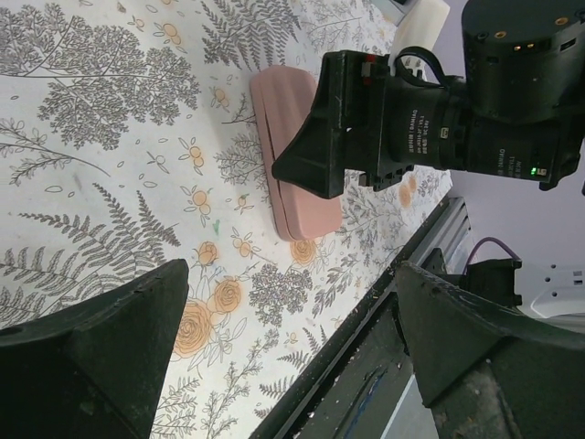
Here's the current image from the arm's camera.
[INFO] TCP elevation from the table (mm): 138
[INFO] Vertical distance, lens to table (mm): 241
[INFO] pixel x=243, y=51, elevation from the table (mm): 0
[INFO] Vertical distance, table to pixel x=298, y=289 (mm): 0
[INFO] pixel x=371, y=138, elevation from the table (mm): 117
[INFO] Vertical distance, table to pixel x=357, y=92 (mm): 119
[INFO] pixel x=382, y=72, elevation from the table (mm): 136
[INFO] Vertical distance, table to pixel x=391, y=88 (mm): 137
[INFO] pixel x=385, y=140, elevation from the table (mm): 124
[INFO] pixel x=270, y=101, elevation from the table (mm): 20
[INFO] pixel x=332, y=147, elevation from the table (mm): 99
